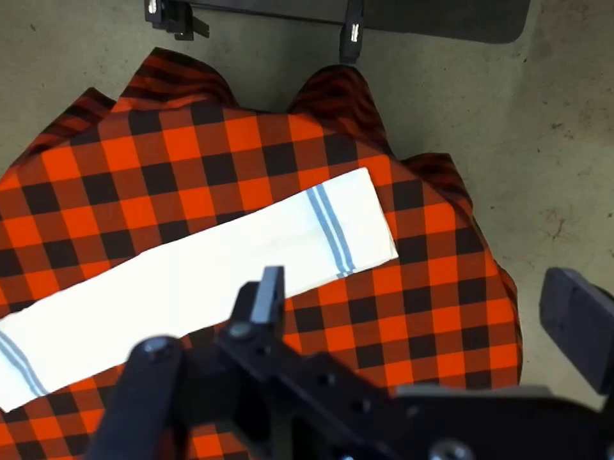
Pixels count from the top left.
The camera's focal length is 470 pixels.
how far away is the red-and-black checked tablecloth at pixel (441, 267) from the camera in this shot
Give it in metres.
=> around 0.671 metres
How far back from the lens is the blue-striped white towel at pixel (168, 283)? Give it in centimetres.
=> around 68.0 centimetres
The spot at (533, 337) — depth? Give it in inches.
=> around 58.5 inches
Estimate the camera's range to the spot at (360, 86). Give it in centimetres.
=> around 90.9 centimetres
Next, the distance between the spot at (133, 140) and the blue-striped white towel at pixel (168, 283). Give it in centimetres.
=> around 20.5 centimetres
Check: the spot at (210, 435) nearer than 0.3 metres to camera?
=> no
